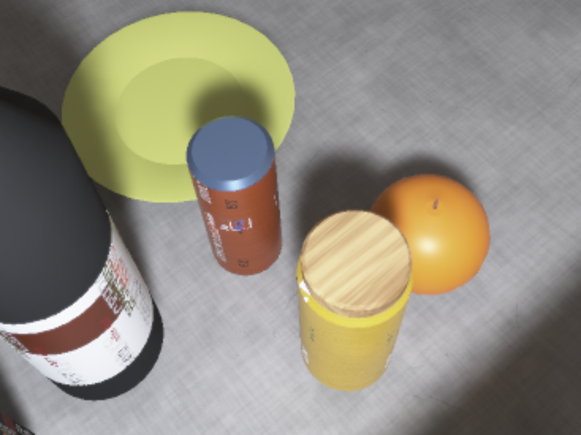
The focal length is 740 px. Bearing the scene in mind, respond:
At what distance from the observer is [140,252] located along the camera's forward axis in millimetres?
555

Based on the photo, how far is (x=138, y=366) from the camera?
1.603 ft

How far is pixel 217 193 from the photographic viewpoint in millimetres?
432

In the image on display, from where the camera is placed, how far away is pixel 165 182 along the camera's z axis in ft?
1.86

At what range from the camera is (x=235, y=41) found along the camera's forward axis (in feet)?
2.07

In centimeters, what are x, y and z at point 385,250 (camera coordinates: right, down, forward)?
(4.8, 1.7, 38.1)

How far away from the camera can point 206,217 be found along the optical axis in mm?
475

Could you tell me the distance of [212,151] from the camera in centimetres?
43.5

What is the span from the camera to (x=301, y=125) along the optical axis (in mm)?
603

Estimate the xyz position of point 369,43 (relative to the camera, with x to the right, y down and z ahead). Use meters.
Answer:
(0.069, -0.151, 0.640)

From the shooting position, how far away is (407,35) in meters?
0.64
